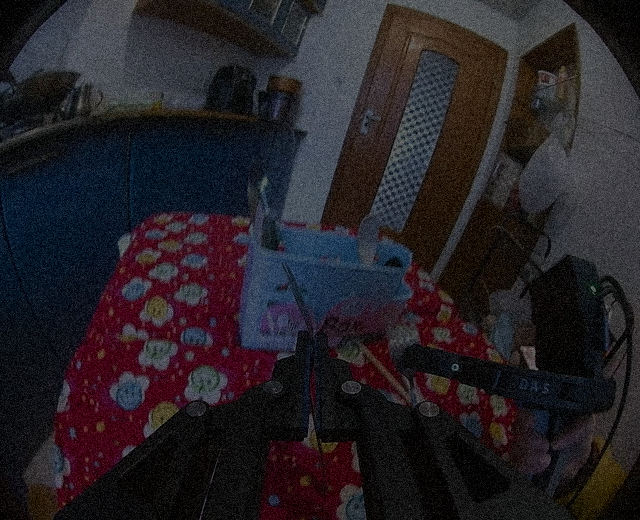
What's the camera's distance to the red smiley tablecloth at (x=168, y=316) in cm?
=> It's roughly 24.2 centimetres from the lens.
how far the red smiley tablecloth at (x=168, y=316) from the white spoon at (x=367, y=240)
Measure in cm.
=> roughly 24.1 centimetres
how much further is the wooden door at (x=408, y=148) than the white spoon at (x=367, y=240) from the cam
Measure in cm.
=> Something like 104.1 centimetres.
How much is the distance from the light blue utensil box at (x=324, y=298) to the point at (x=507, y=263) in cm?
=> Just about 87.6 centimetres.
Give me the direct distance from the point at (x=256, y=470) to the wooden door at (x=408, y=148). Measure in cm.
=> The distance is about 162.4 centimetres.
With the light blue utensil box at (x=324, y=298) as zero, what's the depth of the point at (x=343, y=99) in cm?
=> 105.3 centimetres more distance.
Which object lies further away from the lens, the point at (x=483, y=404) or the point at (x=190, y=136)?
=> The point at (x=190, y=136) lies farther out.
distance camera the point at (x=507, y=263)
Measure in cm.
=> Its depth is about 72.1 centimetres.
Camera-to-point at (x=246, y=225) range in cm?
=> The point at (x=246, y=225) sits about 47.0 centimetres away.
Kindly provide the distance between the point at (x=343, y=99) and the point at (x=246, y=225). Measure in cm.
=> The distance is about 133.0 centimetres.
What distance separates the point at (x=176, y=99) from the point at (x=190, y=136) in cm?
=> Around 40.1 centimetres, point to point.
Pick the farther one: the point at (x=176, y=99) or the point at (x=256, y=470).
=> Looks like the point at (x=176, y=99).
